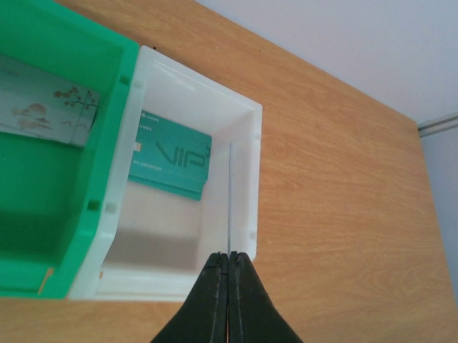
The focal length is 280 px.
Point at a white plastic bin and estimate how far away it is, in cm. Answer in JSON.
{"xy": [154, 241], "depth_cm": 25.6}
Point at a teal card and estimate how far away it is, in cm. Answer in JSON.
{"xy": [170, 158], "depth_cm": 27.9}
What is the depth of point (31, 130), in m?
0.213
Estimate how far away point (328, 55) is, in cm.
47.3
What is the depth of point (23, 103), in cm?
21.4
